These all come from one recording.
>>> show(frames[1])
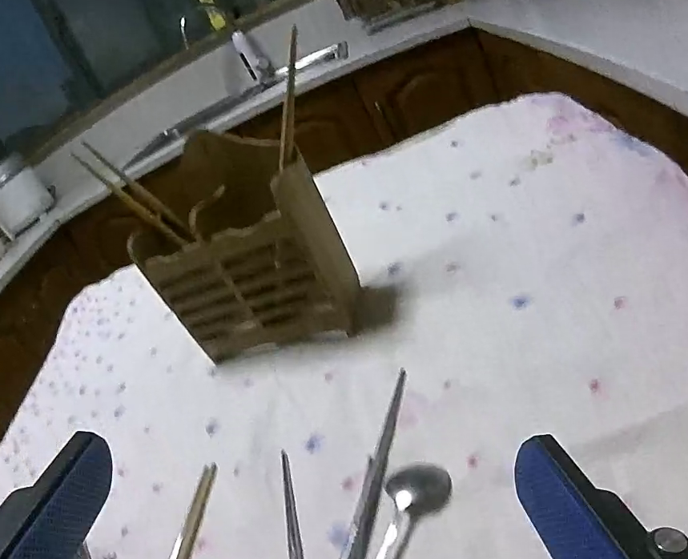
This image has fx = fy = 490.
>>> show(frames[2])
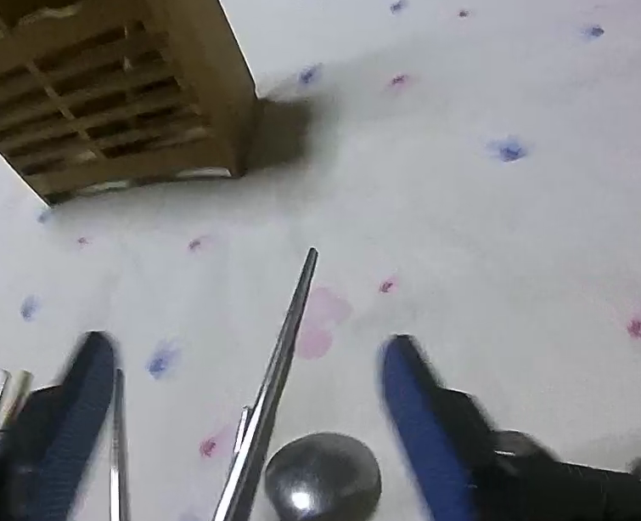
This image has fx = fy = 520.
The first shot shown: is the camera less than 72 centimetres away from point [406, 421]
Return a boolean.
True

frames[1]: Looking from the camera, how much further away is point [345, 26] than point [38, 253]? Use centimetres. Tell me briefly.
Looks like 29.9 centimetres.

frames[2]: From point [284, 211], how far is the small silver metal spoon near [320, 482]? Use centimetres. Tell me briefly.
Close to 12.4 centimetres.

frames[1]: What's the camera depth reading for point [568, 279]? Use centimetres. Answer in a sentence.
Its depth is about 33.1 centimetres.

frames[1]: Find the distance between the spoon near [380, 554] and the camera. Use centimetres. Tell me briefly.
Looks like 22.9 centimetres.

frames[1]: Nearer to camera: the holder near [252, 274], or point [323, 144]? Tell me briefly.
the holder near [252, 274]

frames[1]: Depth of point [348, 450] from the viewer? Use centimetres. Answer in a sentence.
The depth is 29.8 centimetres.

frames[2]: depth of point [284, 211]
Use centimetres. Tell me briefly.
23.7 centimetres from the camera.

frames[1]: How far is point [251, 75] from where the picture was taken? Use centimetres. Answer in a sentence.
Its depth is about 165.6 centimetres.

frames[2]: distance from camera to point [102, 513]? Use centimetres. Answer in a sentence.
It's 17.2 centimetres away.

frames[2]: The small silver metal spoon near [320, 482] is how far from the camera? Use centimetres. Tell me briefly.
Depth: 15.9 centimetres.

